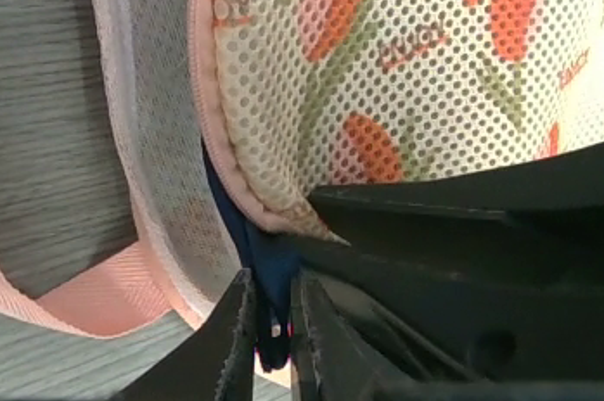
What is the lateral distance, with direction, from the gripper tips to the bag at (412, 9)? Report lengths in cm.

right 3.4

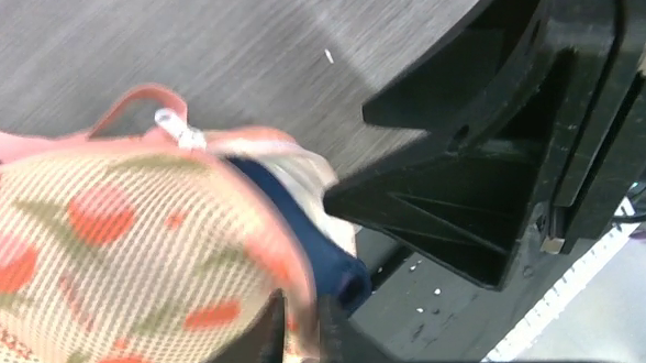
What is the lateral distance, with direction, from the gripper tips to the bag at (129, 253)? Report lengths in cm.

left 6.2

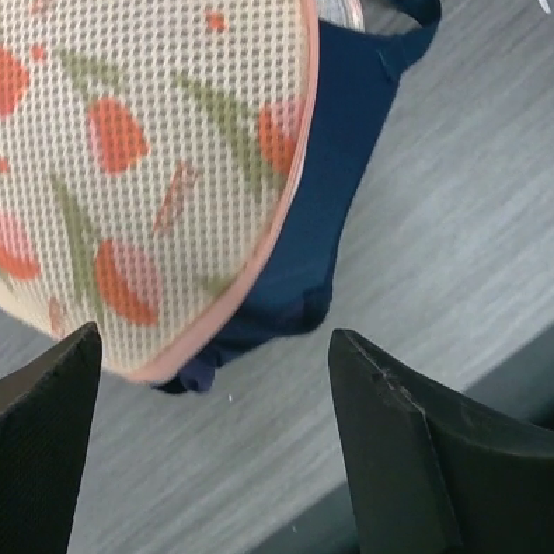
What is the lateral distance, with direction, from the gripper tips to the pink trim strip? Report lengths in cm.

left 0.5

